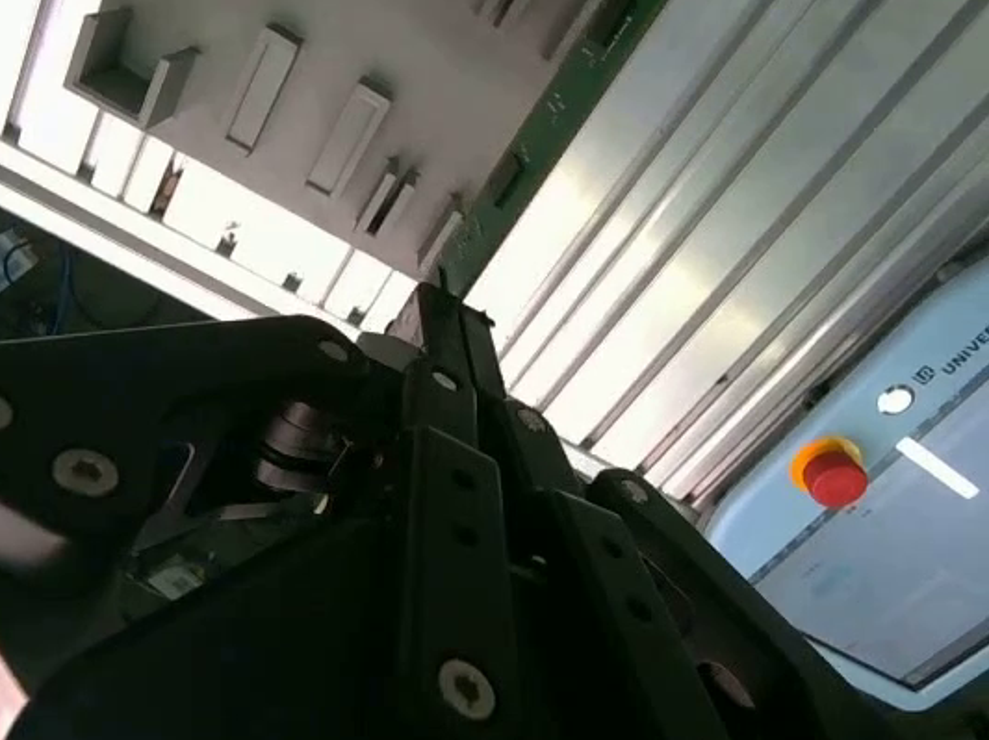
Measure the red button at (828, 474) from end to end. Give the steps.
Real size ≈ 3.1 cm
Opposite edges: (812, 458), (856, 501)
Apparent size = sqrt((856 - 812)^2 + (501 - 458)^2) = 62 px
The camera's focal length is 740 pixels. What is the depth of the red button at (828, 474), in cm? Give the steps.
Distance from the camera = focal length * real size / apparent size = 740 * 3.1 / 62 = 37.0 cm
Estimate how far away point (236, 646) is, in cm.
6.7
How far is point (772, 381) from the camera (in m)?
0.41
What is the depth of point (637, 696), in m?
0.07
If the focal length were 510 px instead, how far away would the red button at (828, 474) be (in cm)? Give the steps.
Distance from the camera = focal length * real size / apparent size = 510 * 3.1 / 62 = 25.5 cm
